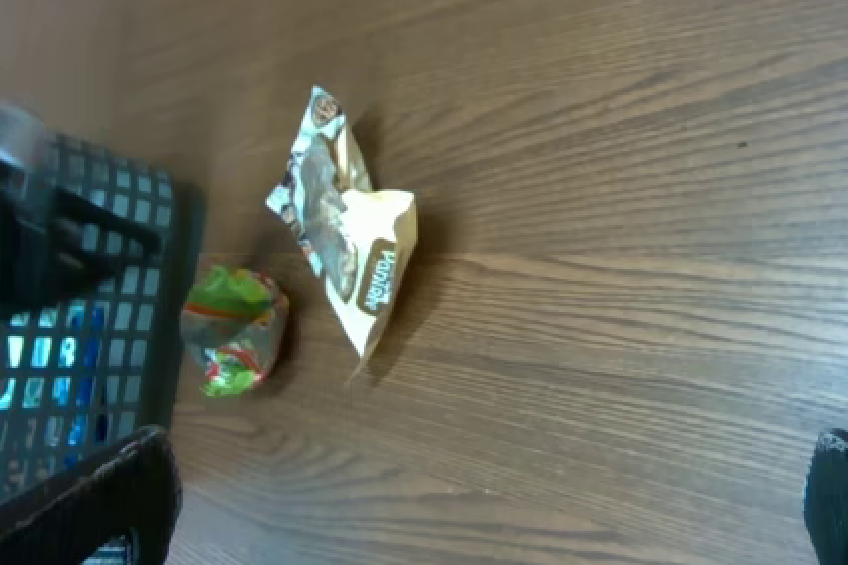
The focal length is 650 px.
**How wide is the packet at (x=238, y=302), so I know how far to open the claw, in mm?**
89

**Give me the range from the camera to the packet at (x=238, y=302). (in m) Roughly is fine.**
0.58

